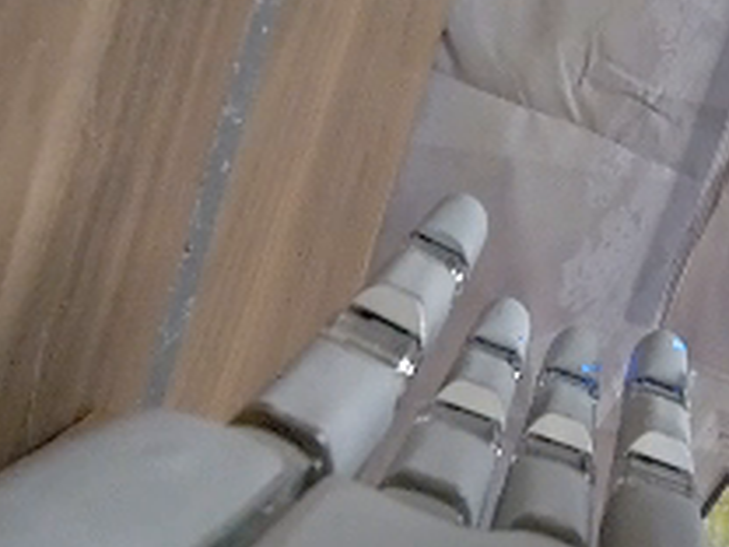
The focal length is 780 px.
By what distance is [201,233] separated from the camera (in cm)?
28.8

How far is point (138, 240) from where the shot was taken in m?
0.252

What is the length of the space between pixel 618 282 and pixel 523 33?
160mm

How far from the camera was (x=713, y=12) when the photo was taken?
0.474 m

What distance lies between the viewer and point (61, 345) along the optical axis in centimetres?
23.1

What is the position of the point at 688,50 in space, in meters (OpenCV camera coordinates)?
(0.207, -0.134, 0.479)

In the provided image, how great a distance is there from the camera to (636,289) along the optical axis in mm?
487

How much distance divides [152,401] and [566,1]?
353 mm

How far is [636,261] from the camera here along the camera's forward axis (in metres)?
0.487

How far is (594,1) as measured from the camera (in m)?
0.497

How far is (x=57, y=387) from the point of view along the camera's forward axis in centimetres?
23.5

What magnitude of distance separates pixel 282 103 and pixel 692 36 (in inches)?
11.70

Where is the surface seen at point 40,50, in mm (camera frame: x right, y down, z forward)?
(-62, -41, 192)

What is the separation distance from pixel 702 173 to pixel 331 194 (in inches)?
9.49

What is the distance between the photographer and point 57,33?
19.5 centimetres

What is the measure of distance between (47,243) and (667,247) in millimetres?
378

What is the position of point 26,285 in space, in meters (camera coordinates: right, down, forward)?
(-0.073, 0.004, 0.211)

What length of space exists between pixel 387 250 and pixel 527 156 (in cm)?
10.8
